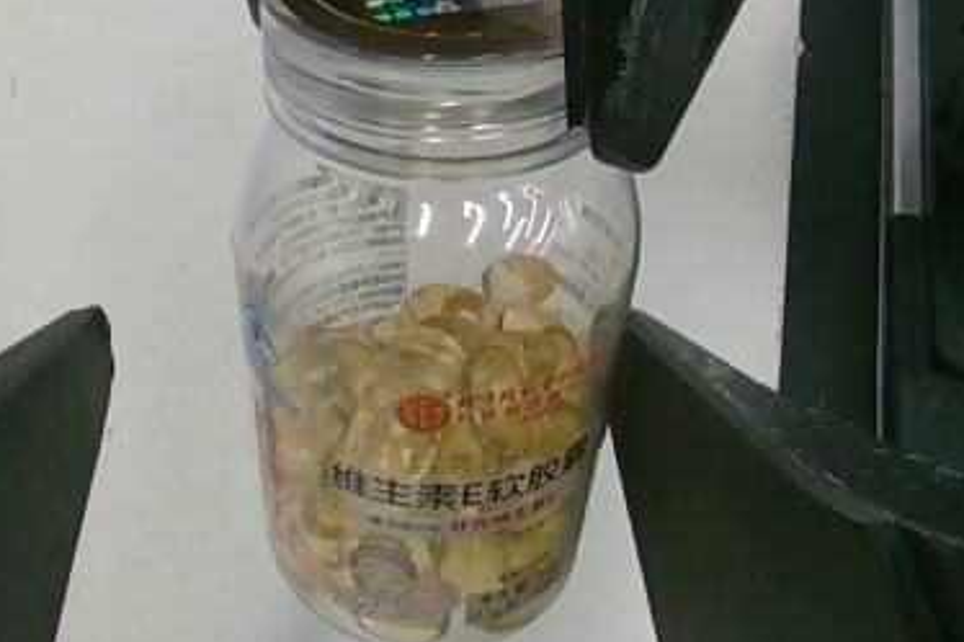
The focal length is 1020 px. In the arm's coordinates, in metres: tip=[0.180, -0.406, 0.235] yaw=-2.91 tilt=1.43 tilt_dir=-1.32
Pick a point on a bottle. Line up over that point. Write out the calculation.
Bottle: pixel (436, 241)
Going straight down, the gripper lands at: (353, 333)
Offset right in the image ≈ 0.015 m
Offset up in the image ≈ -0.009 m (as if seen from straight overhead; perspective puts the point's pixel above the landing spot)
Image right, in the arm's axes = (cos(yaw), sin(yaw)) = (cos(-2.91), sin(-2.91)) = (-0.973, -0.230)
Image up, in the arm's axes = (-sin(yaw), cos(yaw)) = (0.230, -0.973)
Move = offset right · image right + offset up · image up = 0.015 · (-0.973, -0.230) + (-0.009) · (0.230, -0.973) = (-0.017, 0.005) m
New position = tip + move = (0.180, -0.406) + (-0.017, 0.005) = (0.163, -0.401) m
Distance to move = √((-0.017)² + 0.005²) = 0.018 m
Already lined up (within 0.02 m)? 0.018 < 0.02, so yes
